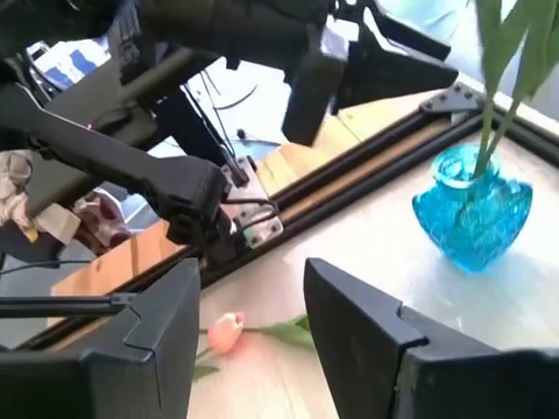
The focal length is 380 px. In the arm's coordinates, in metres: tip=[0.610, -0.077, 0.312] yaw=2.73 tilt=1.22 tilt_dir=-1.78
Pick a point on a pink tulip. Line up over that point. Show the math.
Pink tulip: at (225, 331)
Spot straight below the gripper: below the picture
Offset right in the picture ~ -0.161 m
Offset up in the picture ~ 0.151 m
Picture right, in the arm's axes = (cos(yaw), sin(yaw)) = (cos(2.73), sin(2.73)) = (-0.916, 0.400)
Picture up, in the arm's axes = (-sin(yaw), cos(yaw)) = (-0.400, -0.916)
Move = offset right * picture right + offset up * picture up = -0.161 * (-0.916, 0.400) + 0.151 * (-0.400, -0.916) = (0.087, -0.203) m
New position = tip + move = (0.610, -0.077) + (0.087, -0.203) = (0.697, -0.280) m
Length of the move = sqrt(0.087**2 + (-0.203)**2) = 0.221 m
Lined up before the move (within 0.02 m)? 0.221 >= 0.02, so no
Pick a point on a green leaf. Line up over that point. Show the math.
Green leaf: at (210, 368)
Spot straight below the gripper: below the picture
Offset right in the picture ~ -0.195 m
Offset up in the picture ~ 0.125 m
Picture right, in the arm's axes = (cos(yaw), sin(yaw)) = (cos(2.73), sin(2.73)) = (-0.916, 0.400)
Picture up, in the arm's axes = (-sin(yaw), cos(yaw)) = (-0.400, -0.916)
Move = offset right * picture right + offset up * picture up = -0.195 * (-0.916, 0.400) + 0.125 * (-0.400, -0.916) = (0.129, -0.193) m
New position = tip + move = (0.610, -0.077) + (0.129, -0.193) = (0.739, -0.270) m
Length of the move = sqrt(0.129**2 + (-0.193)**2) = 0.232 m
Lined up before the move (within 0.02 m)? 0.232 >= 0.02, so no
